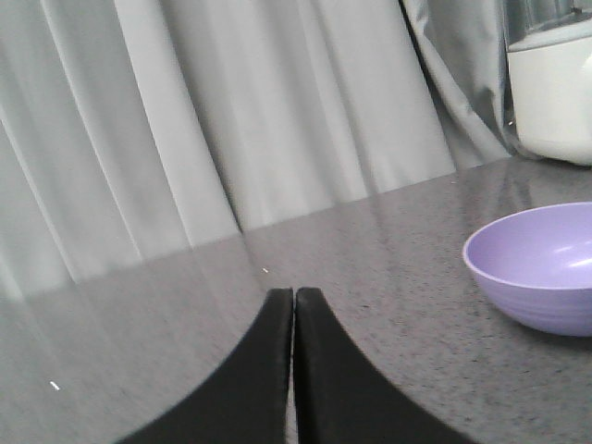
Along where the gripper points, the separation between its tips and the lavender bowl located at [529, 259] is 21.9 centimetres.
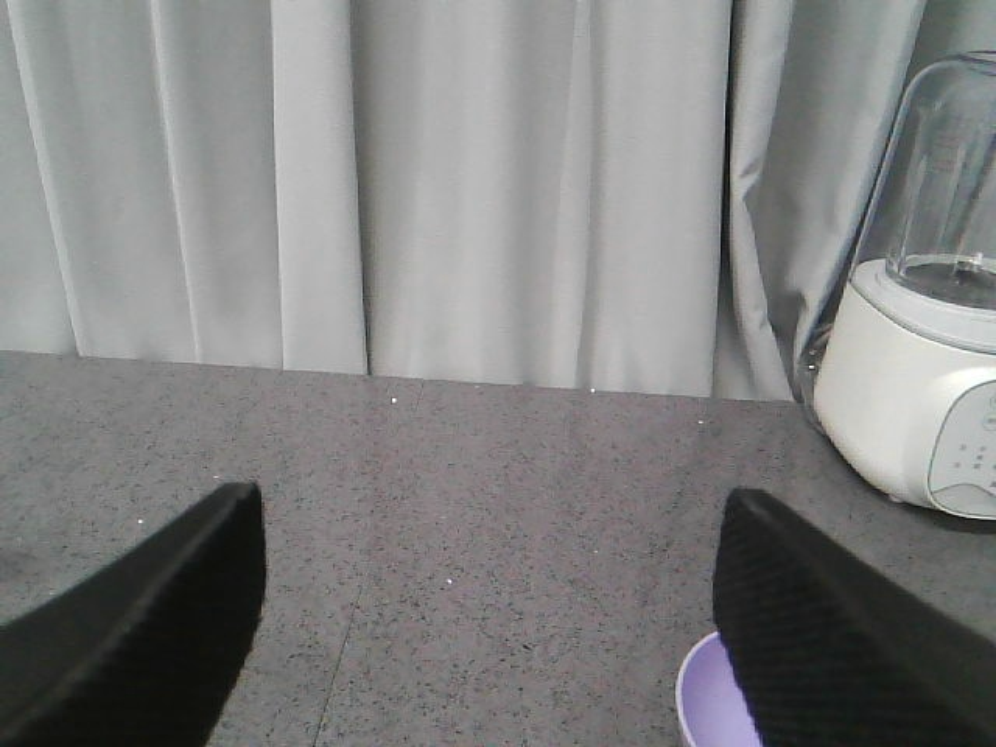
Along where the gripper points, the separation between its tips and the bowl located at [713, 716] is 23.5 centimetres.
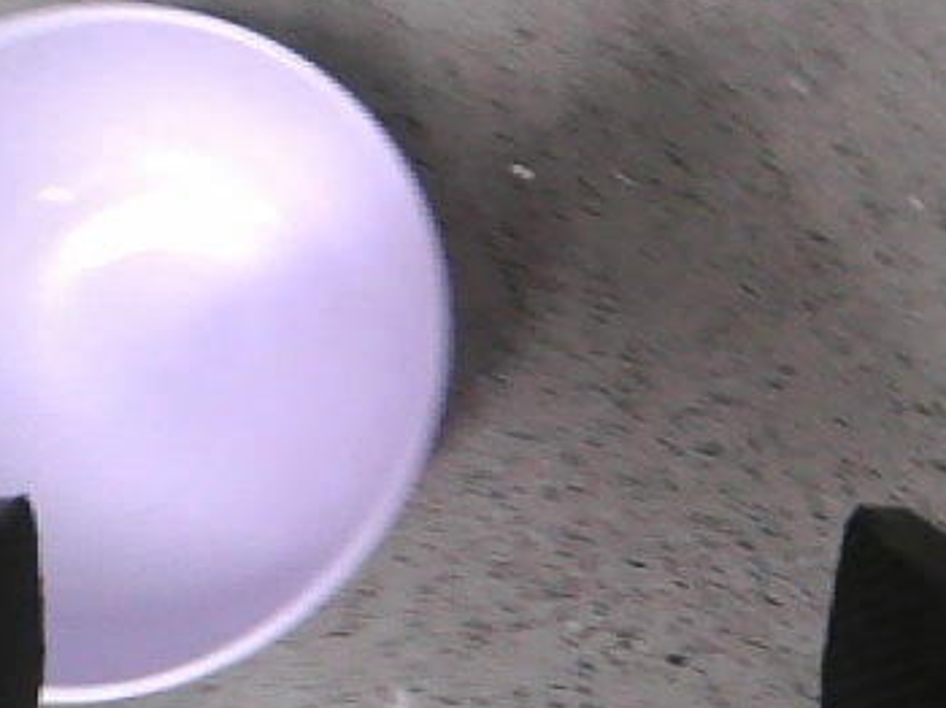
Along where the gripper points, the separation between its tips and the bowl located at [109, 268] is 15.8 centimetres.
